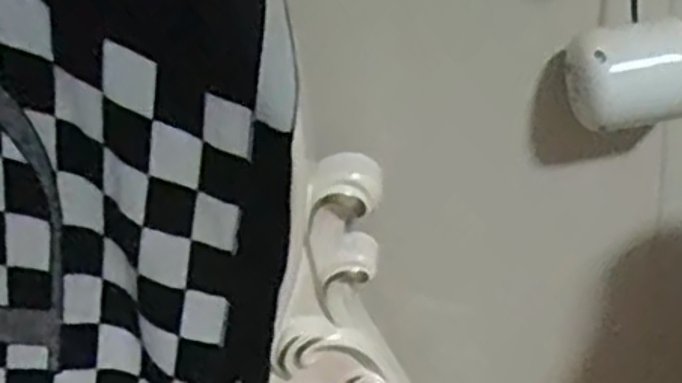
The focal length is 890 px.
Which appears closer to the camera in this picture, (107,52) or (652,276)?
(107,52)

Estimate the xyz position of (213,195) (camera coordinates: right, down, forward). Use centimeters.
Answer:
(-8.3, 0.2, 57.7)

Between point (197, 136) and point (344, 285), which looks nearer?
point (197, 136)

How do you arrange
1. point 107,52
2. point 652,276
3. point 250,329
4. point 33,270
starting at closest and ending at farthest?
point 107,52 → point 33,270 → point 250,329 → point 652,276

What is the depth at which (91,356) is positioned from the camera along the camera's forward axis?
2.051 ft

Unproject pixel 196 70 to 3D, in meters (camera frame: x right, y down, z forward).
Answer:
(-0.089, -0.075, 0.546)

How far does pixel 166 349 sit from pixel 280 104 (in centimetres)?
19.5

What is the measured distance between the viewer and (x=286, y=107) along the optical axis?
1.805ft

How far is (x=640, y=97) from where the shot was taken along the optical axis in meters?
0.586

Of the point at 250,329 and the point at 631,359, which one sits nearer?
the point at 250,329

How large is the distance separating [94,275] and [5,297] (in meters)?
0.060

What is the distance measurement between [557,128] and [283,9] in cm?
23.1

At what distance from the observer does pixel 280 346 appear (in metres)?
0.680

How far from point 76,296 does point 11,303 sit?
0.044 meters

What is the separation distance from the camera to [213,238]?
59.1 centimetres

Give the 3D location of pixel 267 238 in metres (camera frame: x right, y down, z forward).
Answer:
(-0.050, 0.032, 0.597)

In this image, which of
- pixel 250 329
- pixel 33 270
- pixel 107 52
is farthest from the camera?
pixel 250 329

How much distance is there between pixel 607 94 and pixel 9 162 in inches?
15.10

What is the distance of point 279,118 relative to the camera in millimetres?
553

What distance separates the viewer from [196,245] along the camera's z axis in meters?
0.591

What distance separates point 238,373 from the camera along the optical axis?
0.646m

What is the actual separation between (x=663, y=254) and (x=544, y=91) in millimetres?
194

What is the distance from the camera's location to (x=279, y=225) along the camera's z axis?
595 millimetres
